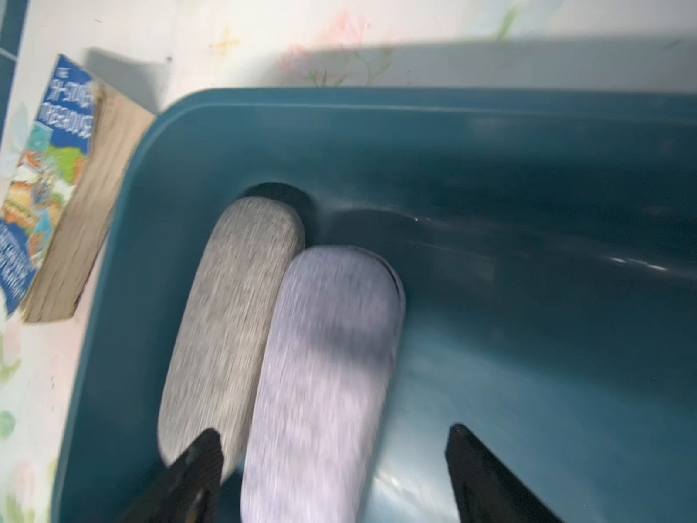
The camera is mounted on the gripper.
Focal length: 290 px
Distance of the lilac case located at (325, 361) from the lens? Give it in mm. 133 mm.
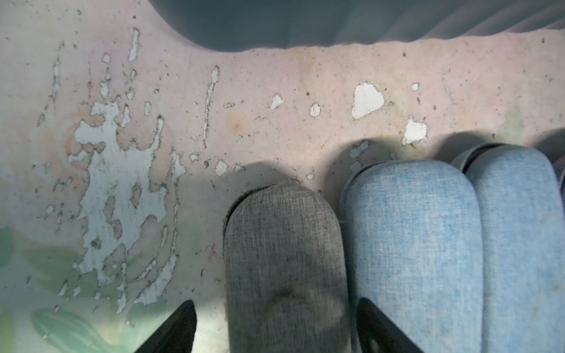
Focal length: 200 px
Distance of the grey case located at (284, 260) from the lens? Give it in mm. 89 mm.
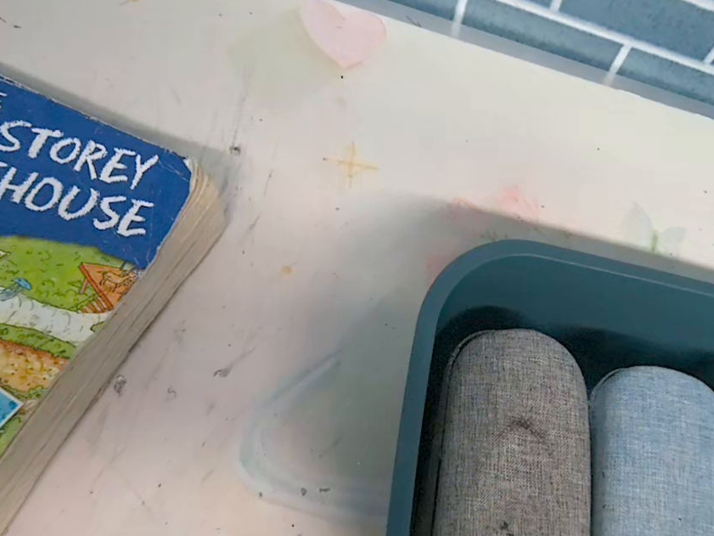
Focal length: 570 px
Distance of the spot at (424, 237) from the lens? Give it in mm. 329 mm.
